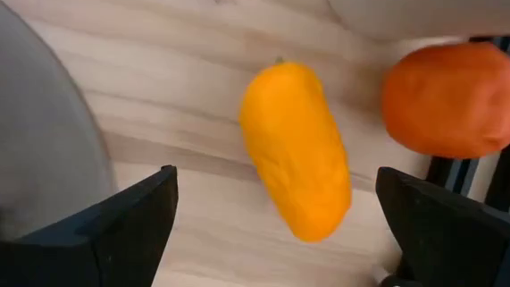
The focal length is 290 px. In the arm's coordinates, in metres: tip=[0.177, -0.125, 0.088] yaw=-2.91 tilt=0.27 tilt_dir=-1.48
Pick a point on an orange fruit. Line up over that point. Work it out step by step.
Orange fruit: at (455, 99)
Spot straight below the gripper: (270, 154)
Error right in the picture ≈ 0.097 m
Error up in the picture ≈ 0.031 m
Picture right, in the arm's axes = (cos(yaw), sin(yaw)) = (cos(-2.91), sin(-2.91)) = (-0.973, -0.230)
Picture up, in the arm's axes = (-sin(yaw), cos(yaw)) = (0.230, -0.973)
Move = error right · picture right + error up · picture up = 0.097 · (-0.973, -0.230) + 0.031 · (0.230, -0.973) = (-0.087, -0.052) m
New position = tip + move = (0.177, -0.125) + (-0.087, -0.052) = (0.090, -0.177) m
Length of the move = √((-0.087)² + (-0.052)²) = 0.101 m
Lined up before moving (within 0.02 m)? 0.101 ≥ 0.02, so no
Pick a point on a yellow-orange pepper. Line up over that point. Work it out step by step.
Yellow-orange pepper: at (297, 152)
Spot straight below the gripper: (270, 154)
Error right in the picture ≈ 0.015 m
Error up in the picture ≈ 0.002 m
Picture right, in the arm's axes = (cos(yaw), sin(yaw)) = (cos(-2.91), sin(-2.91)) = (-0.973, -0.230)
Picture up, in the arm's axes = (-sin(yaw), cos(yaw)) = (0.230, -0.973)
Move = error right · picture right + error up · picture up = 0.015 · (-0.973, -0.230) + 0.002 · (0.230, -0.973) = (-0.014, -0.005) m
New position = tip + move = (0.177, -0.125) + (-0.014, -0.005) = (0.163, -0.130) m
Length of the move = √((-0.014)² + (-0.005)²) = 0.015 m
Lined up before moving (within 0.02 m)? 0.015 < 0.02, so yes
